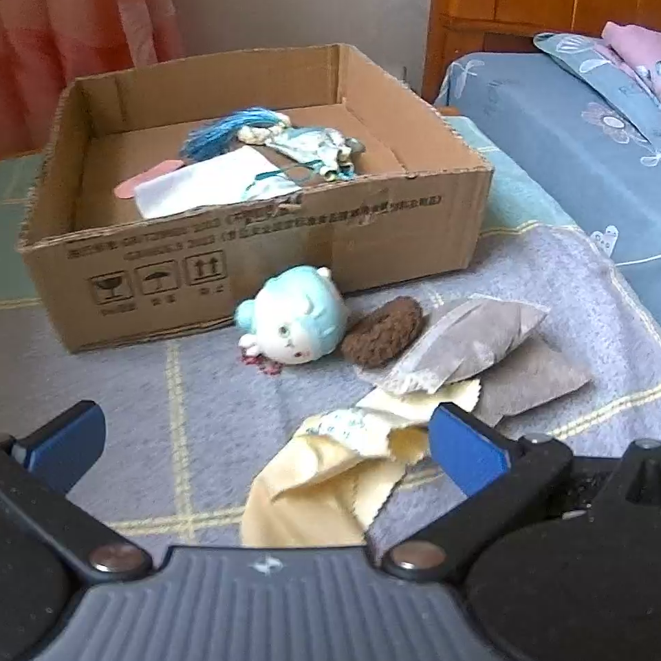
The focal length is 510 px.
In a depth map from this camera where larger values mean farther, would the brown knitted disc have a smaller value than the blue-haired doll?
yes

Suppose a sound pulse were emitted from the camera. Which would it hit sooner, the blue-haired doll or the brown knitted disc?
the brown knitted disc

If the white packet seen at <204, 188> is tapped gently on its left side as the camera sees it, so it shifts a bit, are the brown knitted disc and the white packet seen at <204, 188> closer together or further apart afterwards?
closer together

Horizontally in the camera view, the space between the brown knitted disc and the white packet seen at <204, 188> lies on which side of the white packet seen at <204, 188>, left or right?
right

